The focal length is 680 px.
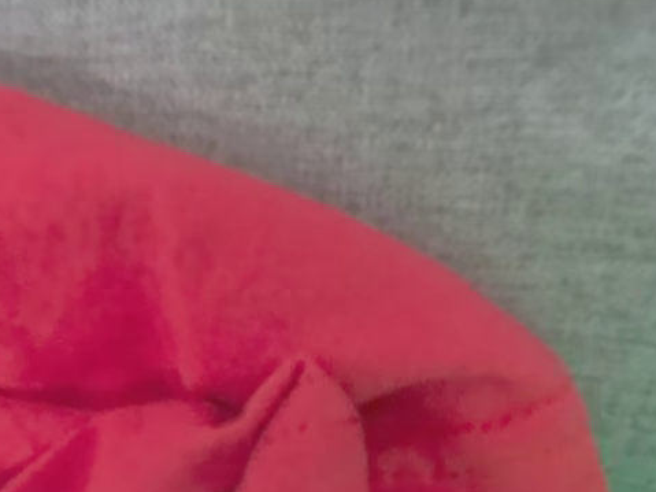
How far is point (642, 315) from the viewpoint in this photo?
0.078 metres

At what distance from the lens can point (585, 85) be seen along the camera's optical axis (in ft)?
0.257

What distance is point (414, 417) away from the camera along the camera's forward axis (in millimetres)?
82

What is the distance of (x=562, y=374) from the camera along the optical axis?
0.255 feet

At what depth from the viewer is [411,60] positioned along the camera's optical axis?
8.3 cm

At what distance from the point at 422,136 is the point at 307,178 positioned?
1.5cm

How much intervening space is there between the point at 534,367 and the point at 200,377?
0.041 metres

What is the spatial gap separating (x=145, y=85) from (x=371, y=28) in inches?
1.22

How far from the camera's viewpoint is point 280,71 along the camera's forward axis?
8.8 centimetres

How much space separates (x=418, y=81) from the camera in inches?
3.27

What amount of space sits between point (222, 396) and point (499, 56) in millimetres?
53

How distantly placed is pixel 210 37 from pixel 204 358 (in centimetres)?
4.1

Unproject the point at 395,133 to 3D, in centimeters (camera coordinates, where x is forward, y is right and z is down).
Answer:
(8.4, 0.8, -1.3)

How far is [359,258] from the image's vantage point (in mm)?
80

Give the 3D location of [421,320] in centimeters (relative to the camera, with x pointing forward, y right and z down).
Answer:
(7.8, 1.1, 0.9)

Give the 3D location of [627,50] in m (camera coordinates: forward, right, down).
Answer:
(0.077, 0.032, -0.021)

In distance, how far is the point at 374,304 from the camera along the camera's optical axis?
7.9cm
